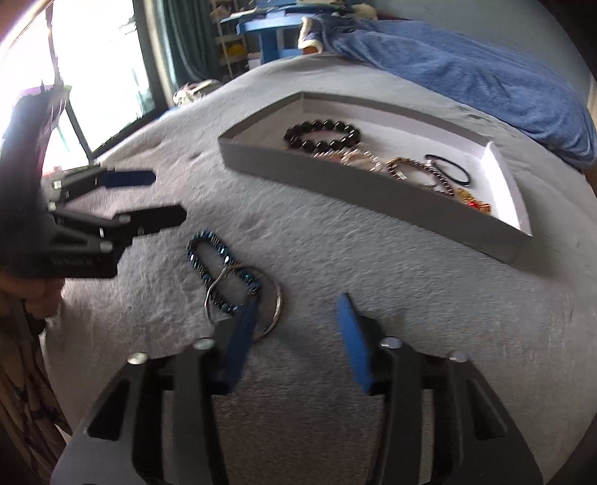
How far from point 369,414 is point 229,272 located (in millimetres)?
120

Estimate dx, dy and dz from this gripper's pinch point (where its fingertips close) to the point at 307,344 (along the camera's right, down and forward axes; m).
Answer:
(0.005, 0.017, -0.014)

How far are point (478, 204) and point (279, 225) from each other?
0.172 m

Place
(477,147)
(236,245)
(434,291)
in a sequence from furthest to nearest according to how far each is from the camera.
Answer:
(477,147)
(236,245)
(434,291)

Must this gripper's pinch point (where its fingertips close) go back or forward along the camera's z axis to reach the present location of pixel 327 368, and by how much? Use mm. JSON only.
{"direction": "back", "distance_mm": 23}

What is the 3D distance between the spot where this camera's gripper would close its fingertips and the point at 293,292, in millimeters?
11

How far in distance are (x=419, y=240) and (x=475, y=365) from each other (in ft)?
0.330

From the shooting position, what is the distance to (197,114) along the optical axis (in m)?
0.341

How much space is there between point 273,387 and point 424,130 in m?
0.332

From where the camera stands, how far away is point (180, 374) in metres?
0.057

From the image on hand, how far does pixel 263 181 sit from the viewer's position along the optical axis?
0.682 feet

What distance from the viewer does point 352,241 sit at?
157mm

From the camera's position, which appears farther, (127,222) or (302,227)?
(302,227)

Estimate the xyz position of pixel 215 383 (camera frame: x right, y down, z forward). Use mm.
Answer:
(-25, 44, 60)

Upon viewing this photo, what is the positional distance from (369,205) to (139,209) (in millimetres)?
166

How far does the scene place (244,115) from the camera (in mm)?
325

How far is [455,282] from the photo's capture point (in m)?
0.131

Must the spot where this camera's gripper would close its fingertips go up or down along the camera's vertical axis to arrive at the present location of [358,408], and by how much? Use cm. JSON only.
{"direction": "down", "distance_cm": 4.6}

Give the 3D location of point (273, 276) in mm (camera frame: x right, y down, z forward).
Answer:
(-14, 20, 144)

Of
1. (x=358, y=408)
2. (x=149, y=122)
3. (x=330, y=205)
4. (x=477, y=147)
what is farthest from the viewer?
(x=149, y=122)

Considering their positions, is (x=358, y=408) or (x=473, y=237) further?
(x=473, y=237)

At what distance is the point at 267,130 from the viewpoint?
26.1 cm

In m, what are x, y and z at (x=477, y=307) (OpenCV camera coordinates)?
(0.124, 0.043, 0.117)

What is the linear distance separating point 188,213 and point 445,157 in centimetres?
29.5

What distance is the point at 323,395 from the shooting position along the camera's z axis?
0.318ft

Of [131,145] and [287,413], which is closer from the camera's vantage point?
[287,413]

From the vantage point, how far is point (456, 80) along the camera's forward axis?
0.514m
